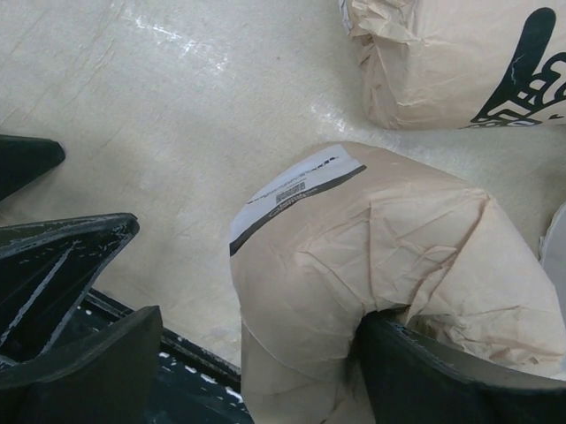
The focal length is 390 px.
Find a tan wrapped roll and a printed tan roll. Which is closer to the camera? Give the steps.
Tan wrapped roll: at (376, 256), depth ≈ 10.5 cm
Printed tan roll: at (490, 62), depth ≈ 12.8 cm
Comparison: 10.5 < 12.8
Closer: tan wrapped roll
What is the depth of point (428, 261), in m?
0.104
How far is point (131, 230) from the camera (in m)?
0.189
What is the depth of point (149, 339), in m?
0.130
